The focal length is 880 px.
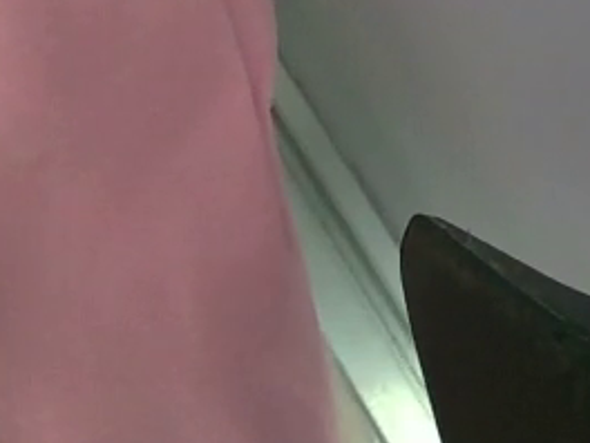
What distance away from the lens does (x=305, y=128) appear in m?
0.244

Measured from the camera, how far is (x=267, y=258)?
0.641ft

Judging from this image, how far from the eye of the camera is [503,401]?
116 millimetres

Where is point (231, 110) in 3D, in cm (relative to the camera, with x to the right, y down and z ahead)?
(-1.5, -2.5, 19.8)

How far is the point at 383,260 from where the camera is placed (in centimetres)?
24.2

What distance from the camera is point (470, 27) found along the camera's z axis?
156 millimetres

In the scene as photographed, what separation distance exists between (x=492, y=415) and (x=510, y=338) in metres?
0.013

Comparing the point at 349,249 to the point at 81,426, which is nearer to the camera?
the point at 81,426

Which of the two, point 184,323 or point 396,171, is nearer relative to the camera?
point 184,323

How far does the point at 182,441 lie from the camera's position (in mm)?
189

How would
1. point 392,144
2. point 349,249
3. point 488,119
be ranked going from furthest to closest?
point 349,249, point 392,144, point 488,119

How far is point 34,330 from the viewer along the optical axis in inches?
7.31

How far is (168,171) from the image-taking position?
196 mm

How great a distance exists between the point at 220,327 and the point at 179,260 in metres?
0.017

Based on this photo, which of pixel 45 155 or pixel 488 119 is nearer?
pixel 488 119

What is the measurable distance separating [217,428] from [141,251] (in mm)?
41

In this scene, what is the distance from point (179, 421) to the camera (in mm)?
189

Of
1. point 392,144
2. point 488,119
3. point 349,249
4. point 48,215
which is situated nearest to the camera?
point 488,119

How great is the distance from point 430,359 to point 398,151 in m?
0.078

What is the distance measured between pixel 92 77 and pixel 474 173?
85 millimetres

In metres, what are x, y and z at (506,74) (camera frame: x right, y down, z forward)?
(0.036, -0.025, 0.155)

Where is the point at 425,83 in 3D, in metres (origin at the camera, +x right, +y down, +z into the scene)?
(0.026, -0.028, 0.180)

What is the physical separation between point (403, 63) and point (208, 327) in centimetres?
7.0
